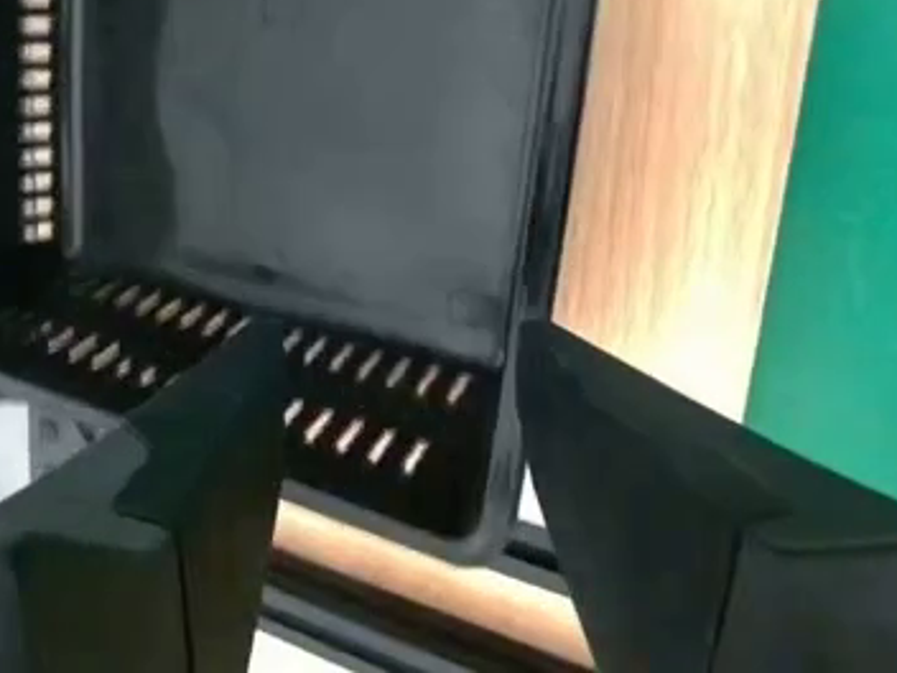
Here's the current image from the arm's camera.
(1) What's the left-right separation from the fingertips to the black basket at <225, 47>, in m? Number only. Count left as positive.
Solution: +0.037
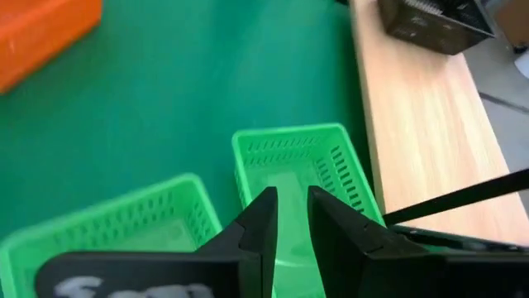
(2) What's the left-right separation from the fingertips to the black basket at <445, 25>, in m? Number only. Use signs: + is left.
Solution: -0.224
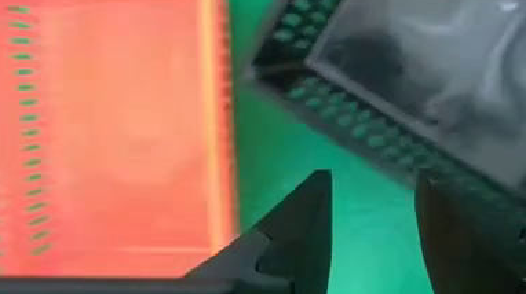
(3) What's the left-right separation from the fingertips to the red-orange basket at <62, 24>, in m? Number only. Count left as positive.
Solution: +0.146
